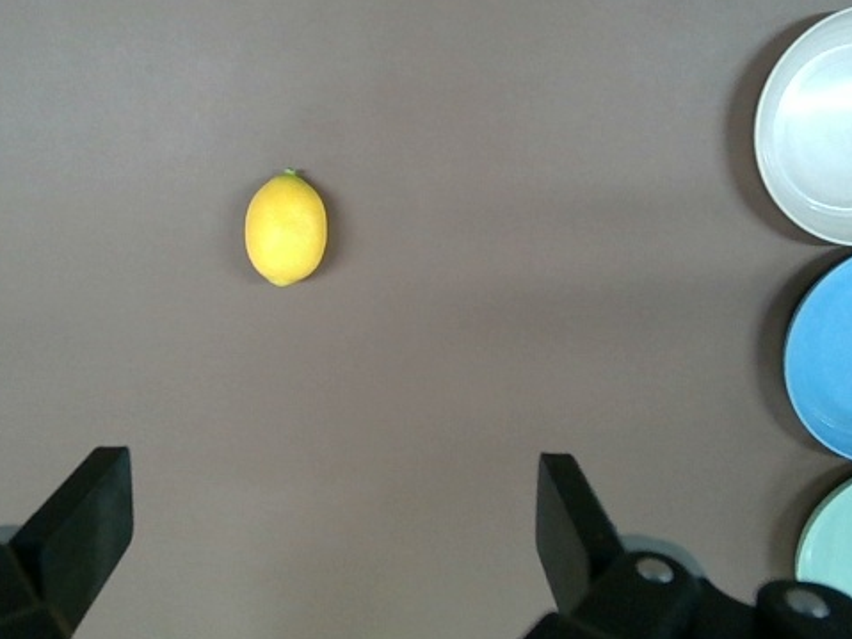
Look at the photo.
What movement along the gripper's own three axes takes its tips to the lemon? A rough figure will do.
2 inches to the left, 1 inch up and 14 inches forward
